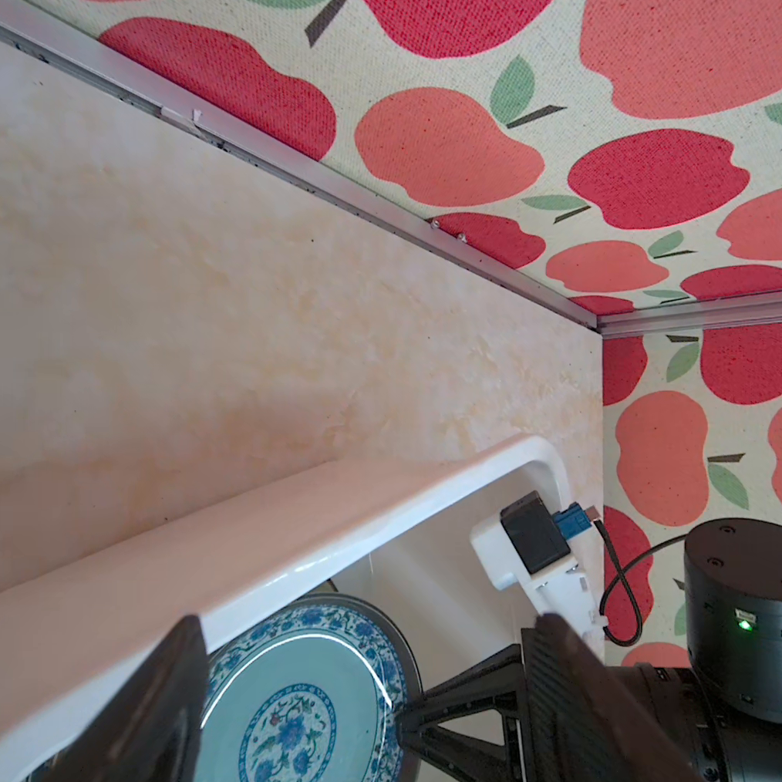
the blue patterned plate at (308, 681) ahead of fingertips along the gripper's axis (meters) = 0.107
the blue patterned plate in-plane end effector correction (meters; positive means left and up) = +0.034, -0.186
